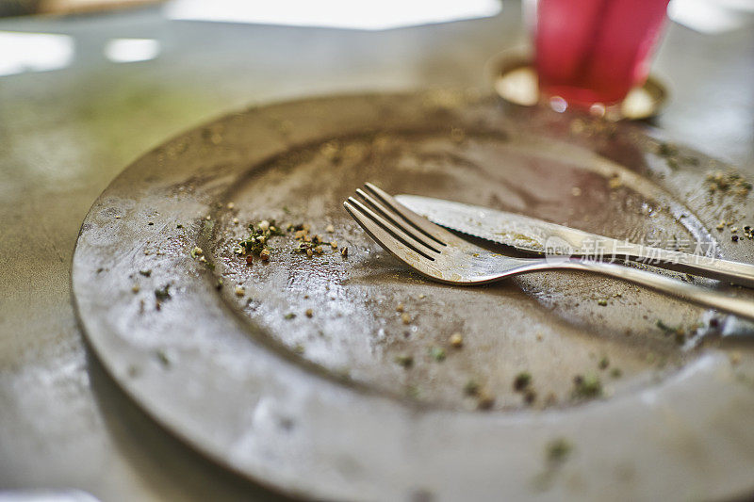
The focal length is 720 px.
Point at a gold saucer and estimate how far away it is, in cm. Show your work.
Location: (529, 95)
Edge pixels: (493, 78), (664, 105)
Span in pixels = √((664 - 493)² + (105 - 78)²) = 173 px
True span ≈ 10.0 cm
Depth = focal length · true span / span in pixels = 720 · 10.0 / 173 = 41.6 cm
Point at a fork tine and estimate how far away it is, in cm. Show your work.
Location: (394, 231)
Edge pixels: (348, 199), (434, 258)
Span in pixels = √((434 - 348)² + (258 - 199)²) = 104 px
True span ≈ 4.0 cm
Depth = focal length · true span / span in pixels = 720 · 4.0 / 104 = 27.7 cm
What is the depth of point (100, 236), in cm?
25.5
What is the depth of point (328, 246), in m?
0.278
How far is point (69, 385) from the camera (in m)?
0.231
